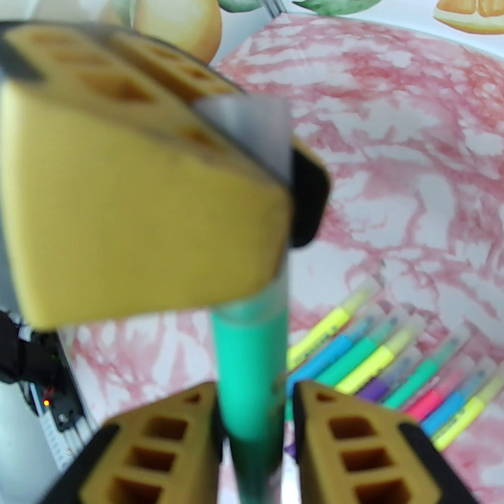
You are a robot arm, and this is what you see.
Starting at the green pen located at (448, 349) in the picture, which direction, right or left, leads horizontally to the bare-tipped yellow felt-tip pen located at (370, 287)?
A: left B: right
A
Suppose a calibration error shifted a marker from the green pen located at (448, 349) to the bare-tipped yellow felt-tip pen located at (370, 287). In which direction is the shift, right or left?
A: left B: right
A
